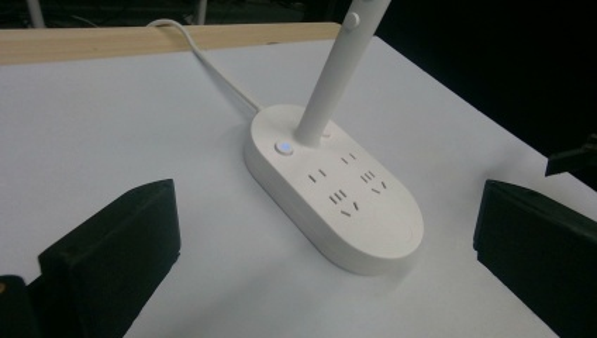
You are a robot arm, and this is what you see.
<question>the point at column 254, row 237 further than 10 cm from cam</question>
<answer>yes</answer>
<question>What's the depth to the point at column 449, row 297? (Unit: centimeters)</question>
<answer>~25.1 cm</answer>
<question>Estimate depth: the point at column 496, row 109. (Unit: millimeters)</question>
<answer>~738 mm</answer>
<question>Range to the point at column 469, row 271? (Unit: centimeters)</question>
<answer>~27.8 cm</answer>
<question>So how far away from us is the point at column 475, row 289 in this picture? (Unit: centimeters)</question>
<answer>~26.5 cm</answer>
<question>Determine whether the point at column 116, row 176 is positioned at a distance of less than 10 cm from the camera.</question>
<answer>no</answer>
